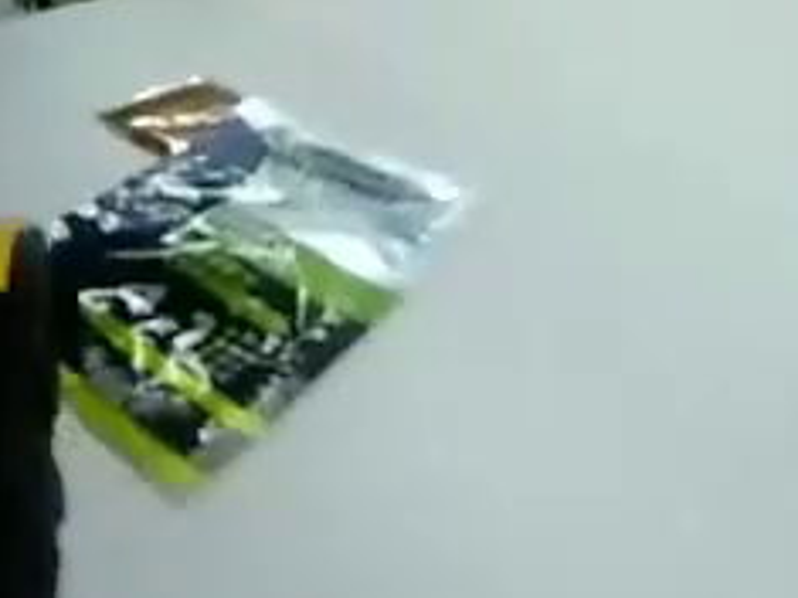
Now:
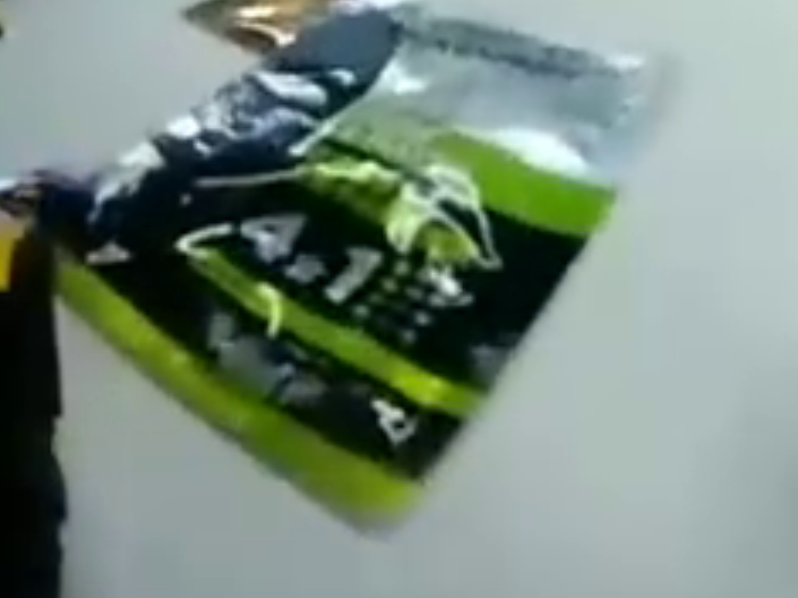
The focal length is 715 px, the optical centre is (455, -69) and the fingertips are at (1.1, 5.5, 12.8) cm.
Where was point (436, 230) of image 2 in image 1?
[261, 306]
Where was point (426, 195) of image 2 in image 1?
[260, 279]
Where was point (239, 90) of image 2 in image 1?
[135, 185]
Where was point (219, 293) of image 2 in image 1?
[96, 334]
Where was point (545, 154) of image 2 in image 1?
[356, 259]
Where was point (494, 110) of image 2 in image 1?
[327, 221]
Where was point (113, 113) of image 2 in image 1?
[35, 194]
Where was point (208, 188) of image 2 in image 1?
[103, 258]
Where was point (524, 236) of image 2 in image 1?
[326, 318]
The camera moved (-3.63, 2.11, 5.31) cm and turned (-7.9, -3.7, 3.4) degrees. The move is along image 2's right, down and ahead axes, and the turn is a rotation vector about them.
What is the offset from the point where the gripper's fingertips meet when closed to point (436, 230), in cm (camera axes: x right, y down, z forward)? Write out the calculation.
Same point in image 1: (261, 306)
Lens distortion: too large to triangulate
Estimated depth: about 15.8 cm
Right of the camera: about -0.4 cm
Down from the camera: about 7.0 cm
From the fingertips = (right, down, depth) - fingertips = (-0.4, 7.0, 15.8) - (1.1, 5.5, 12.8) = (-1.5, 1.5, 3.0) cm
Would the fingertips close on that exact spot? no
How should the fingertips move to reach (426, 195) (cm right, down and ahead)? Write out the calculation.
Same point in image 1: (260, 279)
Lens distortion: too large to triangulate
Estimated depth: about 16.9 cm
Right of the camera: about -0.7 cm
Down from the camera: about 6.6 cm
From the fingertips = (right, down, depth) - fingertips = (-0.7, 6.6, 16.9) - (1.1, 5.5, 12.8) = (-1.8, 1.1, 4.1) cm
Would the fingertips close on that exact spot? no
